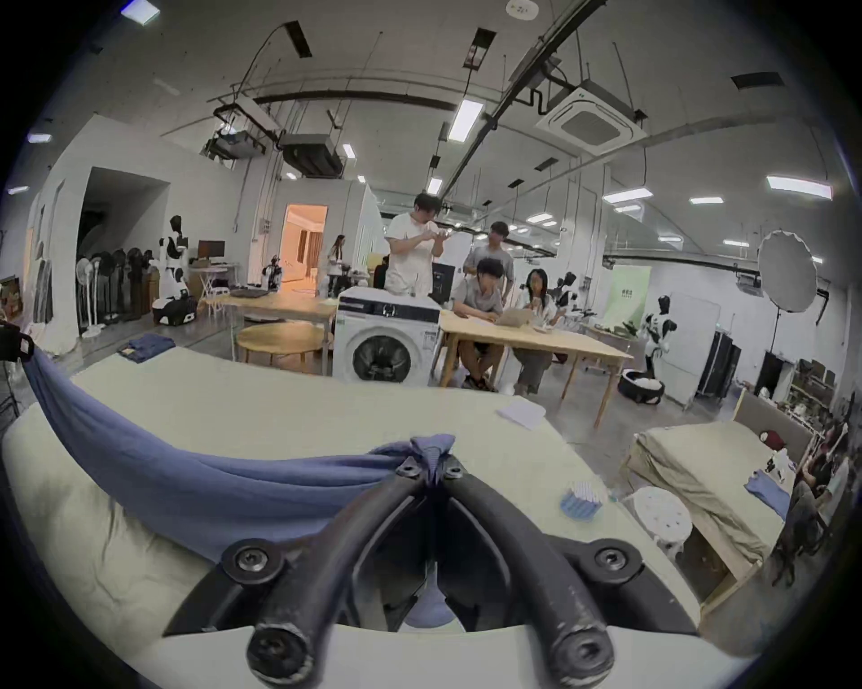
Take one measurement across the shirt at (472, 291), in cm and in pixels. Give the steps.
True span ≈ 43.4 cm
Endpoints: (457, 286), (501, 301)
Span in pixels = √((501 − 457)² + (301 − 286)²) = 46 px
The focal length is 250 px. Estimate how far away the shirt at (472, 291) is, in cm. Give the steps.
Distance = focal length × true span / span in pixels = 250 × 43.4 / 46 = 235.9 cm
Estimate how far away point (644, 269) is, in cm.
337.3
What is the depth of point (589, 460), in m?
1.555
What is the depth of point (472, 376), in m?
2.276
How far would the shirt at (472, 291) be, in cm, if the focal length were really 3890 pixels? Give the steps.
Distance = focal length × true span / span in pixels = 3890 × 43.4 / 46 = 3670.1 cm
